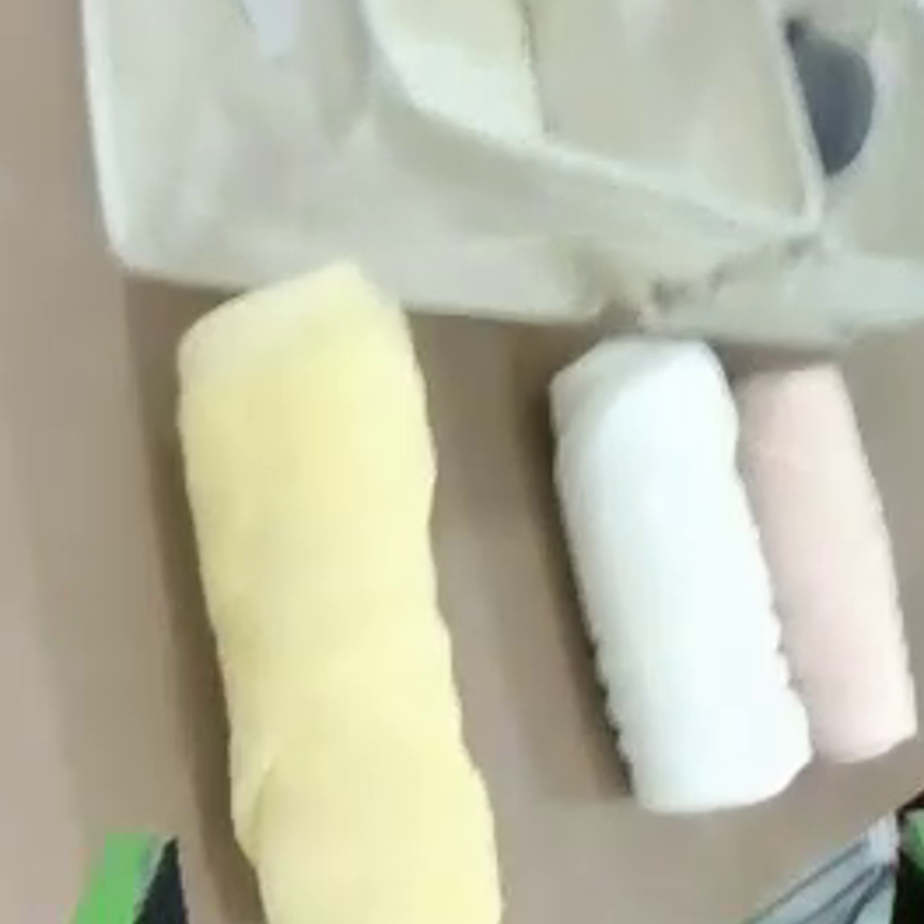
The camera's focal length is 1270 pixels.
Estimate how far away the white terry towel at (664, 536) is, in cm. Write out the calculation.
Physical span: about 20.8 cm
Edge pixels: (620, 339), (726, 807)
Apparent span = sqrt((726 - 620)^2 + (807 - 339)^2) = 480 px
Distance = focal length * physical span / apparent span = 1270 * 20.8 / 480 = 55.0 cm
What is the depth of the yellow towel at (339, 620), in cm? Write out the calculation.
Physical span: about 7.0 cm
Edge pixels: (218, 640), (436, 605)
Apparent span = sqrt((436 - 218)^2 + (640 - 605)^2) = 221 px
Distance = focal length * physical span / apparent span = 1270 * 7.0 / 221 = 40.2 cm
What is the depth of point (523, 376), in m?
0.572
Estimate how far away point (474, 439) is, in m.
0.538
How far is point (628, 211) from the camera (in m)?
0.452
